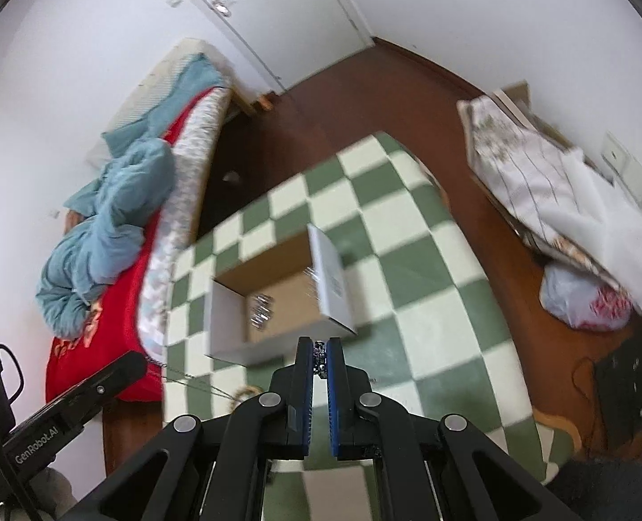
Input: distance from camera to the spot at x=329, y=64? Roughly is fine.
Output: 74 inches, roughly.
Input: distance from camera to the spot at x=127, y=404? Roughly is fine.
Output: 47 inches, roughly.
Input: distance from camera to the spot at x=394, y=70? Roughly is fine.
Output: 55 inches, roughly.
Input: distance from camera to the spot at x=94, y=188? Roughly is fine.
Output: 46 inches, roughly.
